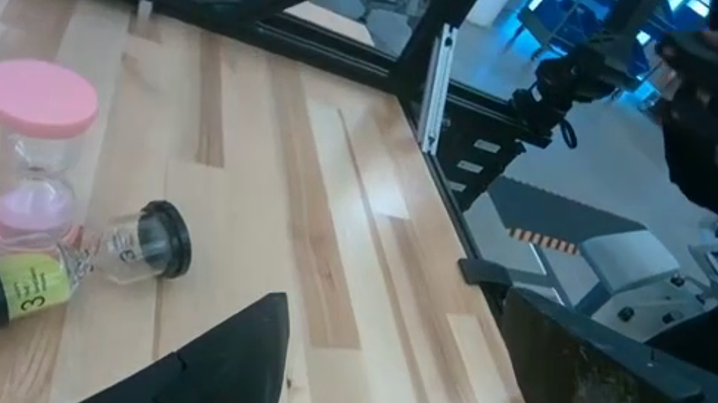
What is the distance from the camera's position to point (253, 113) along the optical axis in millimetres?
448

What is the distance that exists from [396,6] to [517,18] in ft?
6.217

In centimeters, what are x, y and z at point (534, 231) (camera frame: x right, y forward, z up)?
(81.8, 221.0, -14.3)

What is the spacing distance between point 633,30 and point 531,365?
0.676 metres

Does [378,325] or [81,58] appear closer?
[378,325]

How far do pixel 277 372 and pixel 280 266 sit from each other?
0.247 m

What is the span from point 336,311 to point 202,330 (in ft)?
0.310

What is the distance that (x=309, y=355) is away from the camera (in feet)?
0.973

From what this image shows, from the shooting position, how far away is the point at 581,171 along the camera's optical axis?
2927 mm

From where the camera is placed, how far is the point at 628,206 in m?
2.877

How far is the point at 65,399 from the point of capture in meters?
0.217

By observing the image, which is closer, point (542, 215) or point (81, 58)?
point (81, 58)

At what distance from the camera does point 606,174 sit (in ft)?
10.153

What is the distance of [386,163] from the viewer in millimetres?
497

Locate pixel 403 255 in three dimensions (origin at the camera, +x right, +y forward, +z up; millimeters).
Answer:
(39, 410, -47)

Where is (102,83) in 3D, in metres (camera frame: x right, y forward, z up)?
(-0.203, 0.380, 0.093)

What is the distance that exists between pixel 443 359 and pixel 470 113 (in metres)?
0.413

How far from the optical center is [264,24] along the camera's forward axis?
546 mm

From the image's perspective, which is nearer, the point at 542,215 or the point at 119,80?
the point at 119,80

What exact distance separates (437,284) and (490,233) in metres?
1.707

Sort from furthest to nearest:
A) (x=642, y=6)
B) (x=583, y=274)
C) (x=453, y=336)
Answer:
(x=583, y=274), (x=642, y=6), (x=453, y=336)

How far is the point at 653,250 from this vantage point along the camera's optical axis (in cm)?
81.1

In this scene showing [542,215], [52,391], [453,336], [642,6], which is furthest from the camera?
[542,215]
